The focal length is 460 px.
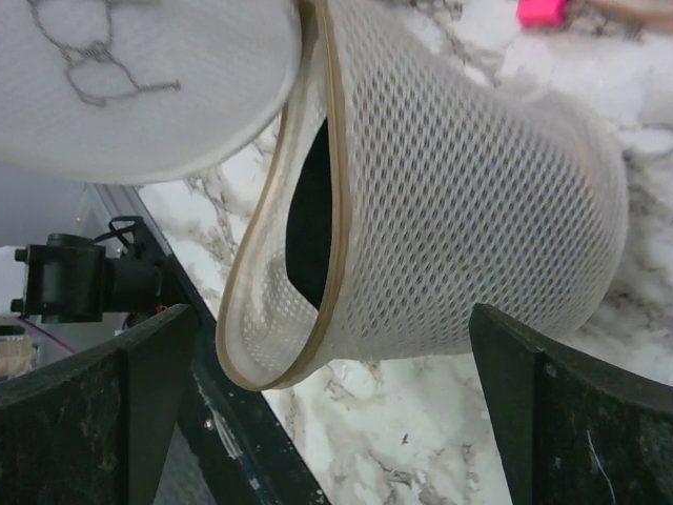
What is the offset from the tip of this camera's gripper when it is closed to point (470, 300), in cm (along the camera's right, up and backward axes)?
(5.2, 0.2, -1.9)

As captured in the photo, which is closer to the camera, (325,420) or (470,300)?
(470,300)

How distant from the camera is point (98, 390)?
0.092 metres

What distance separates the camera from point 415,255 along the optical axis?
5.77 inches

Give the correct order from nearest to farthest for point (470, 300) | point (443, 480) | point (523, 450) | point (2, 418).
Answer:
point (2, 418), point (523, 450), point (470, 300), point (443, 480)

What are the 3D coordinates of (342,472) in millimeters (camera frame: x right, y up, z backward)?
(5, -171, -352)

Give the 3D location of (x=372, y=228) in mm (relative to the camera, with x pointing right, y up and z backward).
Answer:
(11, 7, -135)

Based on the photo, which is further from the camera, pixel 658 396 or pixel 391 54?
pixel 391 54

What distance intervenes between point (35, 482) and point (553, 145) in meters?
0.181

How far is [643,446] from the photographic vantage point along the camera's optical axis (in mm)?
60

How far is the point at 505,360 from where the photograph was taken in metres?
0.114

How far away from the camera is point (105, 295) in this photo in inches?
19.06

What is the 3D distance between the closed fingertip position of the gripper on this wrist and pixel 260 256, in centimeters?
12.1

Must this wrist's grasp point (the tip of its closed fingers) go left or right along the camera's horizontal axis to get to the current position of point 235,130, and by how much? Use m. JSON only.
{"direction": "left", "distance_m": 0.045}

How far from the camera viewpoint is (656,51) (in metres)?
0.236

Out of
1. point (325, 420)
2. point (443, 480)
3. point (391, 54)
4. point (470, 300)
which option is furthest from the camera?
point (325, 420)

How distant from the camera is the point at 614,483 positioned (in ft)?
0.220

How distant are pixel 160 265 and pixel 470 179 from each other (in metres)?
0.471

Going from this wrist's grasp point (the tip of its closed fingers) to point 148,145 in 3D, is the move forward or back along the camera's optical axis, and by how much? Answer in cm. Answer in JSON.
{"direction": "forward", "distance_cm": 5.6}

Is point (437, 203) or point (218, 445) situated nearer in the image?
point (437, 203)

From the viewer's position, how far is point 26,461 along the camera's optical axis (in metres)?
0.072

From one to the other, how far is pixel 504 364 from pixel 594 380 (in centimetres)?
3.6

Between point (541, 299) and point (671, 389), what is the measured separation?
0.114 metres

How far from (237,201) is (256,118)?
26.9 cm

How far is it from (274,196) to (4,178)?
1.956ft

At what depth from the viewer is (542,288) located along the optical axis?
0.601 feet

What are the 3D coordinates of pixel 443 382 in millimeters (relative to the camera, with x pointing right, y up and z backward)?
(72, -87, -303)
